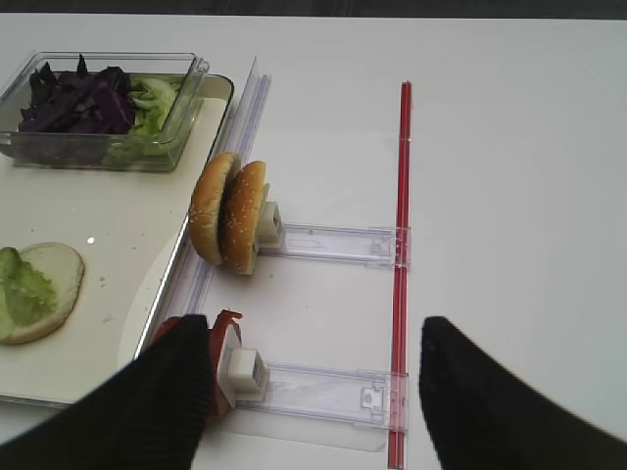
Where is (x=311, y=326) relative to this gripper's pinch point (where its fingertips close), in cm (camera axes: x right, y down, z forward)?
(-0.4, 4.9, 24.9)

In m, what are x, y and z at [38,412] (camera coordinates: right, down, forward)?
(-0.196, 0.136, 0.341)

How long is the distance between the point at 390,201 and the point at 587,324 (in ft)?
0.60

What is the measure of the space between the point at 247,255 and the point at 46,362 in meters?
0.17

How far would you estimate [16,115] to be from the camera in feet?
1.69

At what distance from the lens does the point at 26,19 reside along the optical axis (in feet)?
2.23

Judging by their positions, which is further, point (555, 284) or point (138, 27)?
point (138, 27)

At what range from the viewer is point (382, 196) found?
1.456 feet

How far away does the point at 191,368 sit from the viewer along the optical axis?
10.3 cm

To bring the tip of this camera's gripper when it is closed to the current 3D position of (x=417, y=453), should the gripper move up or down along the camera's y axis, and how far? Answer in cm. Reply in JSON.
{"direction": "down", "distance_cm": 11.8}

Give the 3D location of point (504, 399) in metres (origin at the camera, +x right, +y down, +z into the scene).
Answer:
(0.031, 0.030, 0.080)

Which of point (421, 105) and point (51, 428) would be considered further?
point (421, 105)

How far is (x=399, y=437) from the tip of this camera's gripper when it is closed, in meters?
0.23

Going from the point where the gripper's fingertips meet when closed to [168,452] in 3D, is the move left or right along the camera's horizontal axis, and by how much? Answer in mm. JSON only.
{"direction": "left", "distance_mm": 28}

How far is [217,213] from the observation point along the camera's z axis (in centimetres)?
34.2

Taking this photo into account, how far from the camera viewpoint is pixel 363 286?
1.270 ft

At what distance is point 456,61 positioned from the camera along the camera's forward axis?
562 millimetres

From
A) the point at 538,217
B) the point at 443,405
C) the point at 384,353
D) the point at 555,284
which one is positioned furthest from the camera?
the point at 538,217

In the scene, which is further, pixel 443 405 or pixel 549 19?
pixel 549 19

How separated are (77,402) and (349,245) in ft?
1.12

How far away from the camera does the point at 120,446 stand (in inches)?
2.73

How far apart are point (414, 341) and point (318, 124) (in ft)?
0.84

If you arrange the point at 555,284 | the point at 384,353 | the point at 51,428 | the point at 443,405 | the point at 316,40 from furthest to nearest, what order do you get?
the point at 316,40 → the point at 555,284 → the point at 384,353 → the point at 443,405 → the point at 51,428

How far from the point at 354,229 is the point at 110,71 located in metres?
0.33

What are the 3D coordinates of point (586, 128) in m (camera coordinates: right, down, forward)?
(0.269, -0.091, 0.481)

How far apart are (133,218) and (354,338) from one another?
0.23m

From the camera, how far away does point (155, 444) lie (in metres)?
0.08
